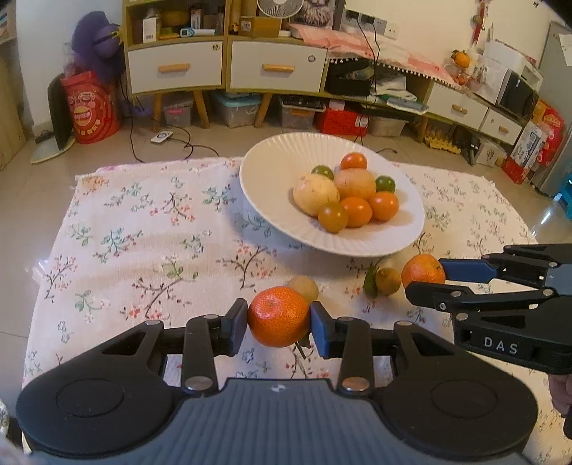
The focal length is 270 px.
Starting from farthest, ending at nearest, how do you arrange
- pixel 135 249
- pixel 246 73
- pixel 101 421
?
pixel 246 73, pixel 135 249, pixel 101 421

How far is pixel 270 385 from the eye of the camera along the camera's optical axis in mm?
61

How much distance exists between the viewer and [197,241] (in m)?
0.246

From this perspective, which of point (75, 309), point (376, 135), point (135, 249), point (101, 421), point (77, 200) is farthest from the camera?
point (376, 135)

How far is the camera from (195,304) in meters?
0.214

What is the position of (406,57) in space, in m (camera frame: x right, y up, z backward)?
(0.586, 0.850, -0.882)

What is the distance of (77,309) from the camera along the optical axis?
0.185 metres

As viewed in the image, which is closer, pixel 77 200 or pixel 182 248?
pixel 182 248

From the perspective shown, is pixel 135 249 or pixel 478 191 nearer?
pixel 135 249

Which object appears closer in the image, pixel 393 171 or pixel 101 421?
pixel 101 421

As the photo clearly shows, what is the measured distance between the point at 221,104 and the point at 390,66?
0.755m

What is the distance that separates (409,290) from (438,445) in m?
0.157

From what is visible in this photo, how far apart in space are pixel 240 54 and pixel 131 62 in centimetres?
41.7

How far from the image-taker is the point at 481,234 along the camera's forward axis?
12.66 inches

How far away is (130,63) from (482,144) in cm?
186.1

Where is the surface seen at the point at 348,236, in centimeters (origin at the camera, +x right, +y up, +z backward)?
(6.9, 0.8, -25.6)

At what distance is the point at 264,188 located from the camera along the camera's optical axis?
0.274 m

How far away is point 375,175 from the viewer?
326 millimetres

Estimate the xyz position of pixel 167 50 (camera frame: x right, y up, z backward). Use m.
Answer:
(-0.399, 0.702, -0.713)

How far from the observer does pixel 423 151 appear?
119.4 centimetres

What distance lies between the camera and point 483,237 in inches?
12.49

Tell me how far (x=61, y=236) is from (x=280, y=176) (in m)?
0.270

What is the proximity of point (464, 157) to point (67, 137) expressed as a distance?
2.181 m
